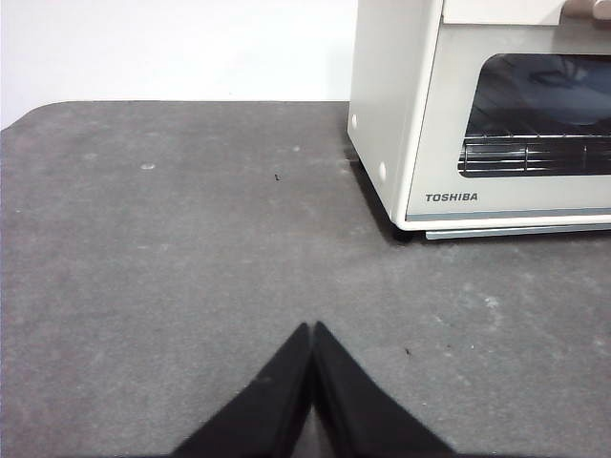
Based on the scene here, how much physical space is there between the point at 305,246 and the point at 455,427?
182 mm

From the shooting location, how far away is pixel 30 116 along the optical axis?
0.608 metres

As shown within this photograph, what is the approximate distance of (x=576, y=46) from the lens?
0.277 m

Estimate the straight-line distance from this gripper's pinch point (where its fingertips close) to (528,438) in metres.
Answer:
0.171

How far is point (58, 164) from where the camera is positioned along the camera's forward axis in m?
0.484

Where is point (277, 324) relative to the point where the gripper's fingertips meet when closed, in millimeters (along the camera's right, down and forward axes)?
(-24, 34, 165)

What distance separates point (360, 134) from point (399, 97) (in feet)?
0.430

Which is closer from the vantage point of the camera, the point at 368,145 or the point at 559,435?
the point at 559,435

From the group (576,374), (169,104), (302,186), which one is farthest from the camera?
(169,104)

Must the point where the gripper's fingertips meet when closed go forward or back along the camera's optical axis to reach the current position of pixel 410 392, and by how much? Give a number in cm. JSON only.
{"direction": "forward", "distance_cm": 12.4}

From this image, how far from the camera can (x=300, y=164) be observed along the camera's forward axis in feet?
1.654

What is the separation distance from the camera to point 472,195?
334 millimetres

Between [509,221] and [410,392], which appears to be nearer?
[410,392]

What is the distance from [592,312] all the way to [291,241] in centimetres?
23.0

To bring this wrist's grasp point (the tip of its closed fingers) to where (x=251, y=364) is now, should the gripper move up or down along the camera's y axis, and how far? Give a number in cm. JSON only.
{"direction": "down", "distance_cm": 5.1}

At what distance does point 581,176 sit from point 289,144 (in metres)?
0.329

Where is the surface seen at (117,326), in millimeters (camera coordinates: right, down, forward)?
(-126, 63, 283)

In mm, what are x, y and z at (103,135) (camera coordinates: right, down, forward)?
(-268, -121, 560)

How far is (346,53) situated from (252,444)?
693mm

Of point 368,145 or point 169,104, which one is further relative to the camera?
point 169,104

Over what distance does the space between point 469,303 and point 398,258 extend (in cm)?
6.7

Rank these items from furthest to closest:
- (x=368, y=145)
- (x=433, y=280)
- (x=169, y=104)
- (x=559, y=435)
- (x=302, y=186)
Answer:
1. (x=169, y=104)
2. (x=302, y=186)
3. (x=368, y=145)
4. (x=433, y=280)
5. (x=559, y=435)

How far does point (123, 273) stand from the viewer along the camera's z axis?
0.328 m

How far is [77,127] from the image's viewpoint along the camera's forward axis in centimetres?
58.1

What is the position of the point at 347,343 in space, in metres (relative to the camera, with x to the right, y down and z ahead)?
(0.022, 0.073, 0.277)

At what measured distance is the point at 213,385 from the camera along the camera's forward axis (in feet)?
0.814

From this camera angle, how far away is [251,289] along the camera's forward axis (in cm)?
31.7
